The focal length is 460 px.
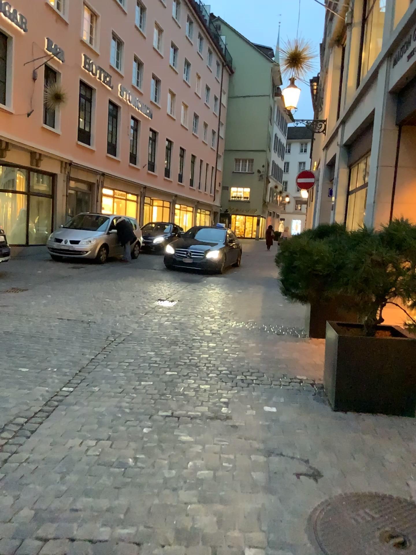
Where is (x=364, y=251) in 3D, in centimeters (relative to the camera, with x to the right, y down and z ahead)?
(111, -14, 327)

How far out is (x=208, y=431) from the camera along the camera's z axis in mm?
3020

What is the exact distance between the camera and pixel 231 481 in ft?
7.95

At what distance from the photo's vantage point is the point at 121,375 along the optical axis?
13.4 ft

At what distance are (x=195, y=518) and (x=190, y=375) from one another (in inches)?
82.7

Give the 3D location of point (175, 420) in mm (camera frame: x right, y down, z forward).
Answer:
(-218, 1028, 3170)

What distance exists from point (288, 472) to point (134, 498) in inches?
33.7

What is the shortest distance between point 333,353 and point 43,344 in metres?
2.99

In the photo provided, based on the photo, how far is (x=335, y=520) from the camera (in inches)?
83.9

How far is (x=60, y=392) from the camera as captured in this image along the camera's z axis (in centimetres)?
358

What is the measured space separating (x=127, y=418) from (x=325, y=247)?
1856 mm

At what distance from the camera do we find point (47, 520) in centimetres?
205

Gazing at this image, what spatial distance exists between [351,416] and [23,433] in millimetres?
2251

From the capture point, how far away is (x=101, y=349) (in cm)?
486

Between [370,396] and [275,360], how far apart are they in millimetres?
1413

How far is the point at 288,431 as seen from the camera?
3.07 meters

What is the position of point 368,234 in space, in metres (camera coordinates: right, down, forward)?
(1.23, -0.28, 3.52)

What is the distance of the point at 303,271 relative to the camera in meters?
3.55
